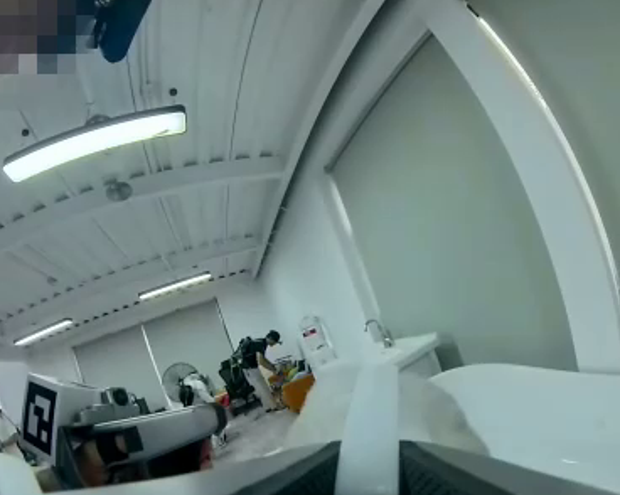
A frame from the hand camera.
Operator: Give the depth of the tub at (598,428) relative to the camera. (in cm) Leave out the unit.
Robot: 41
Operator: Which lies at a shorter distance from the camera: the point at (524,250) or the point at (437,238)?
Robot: point at (524,250)
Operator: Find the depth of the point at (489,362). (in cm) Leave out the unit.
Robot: 115
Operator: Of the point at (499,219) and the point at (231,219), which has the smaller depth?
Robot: point at (499,219)
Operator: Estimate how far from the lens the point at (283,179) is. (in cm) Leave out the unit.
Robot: 282
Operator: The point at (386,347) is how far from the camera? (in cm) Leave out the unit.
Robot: 178
